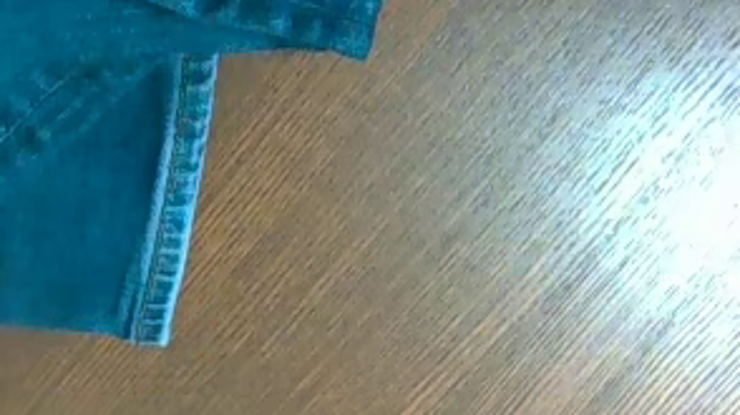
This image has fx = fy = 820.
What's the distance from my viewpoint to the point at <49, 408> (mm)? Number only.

289

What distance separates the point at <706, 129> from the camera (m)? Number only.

0.317

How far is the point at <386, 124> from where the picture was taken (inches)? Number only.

11.6

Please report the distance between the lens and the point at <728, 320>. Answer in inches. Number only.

13.1

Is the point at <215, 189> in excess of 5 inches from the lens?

Yes.

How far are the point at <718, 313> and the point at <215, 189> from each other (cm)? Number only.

19.2

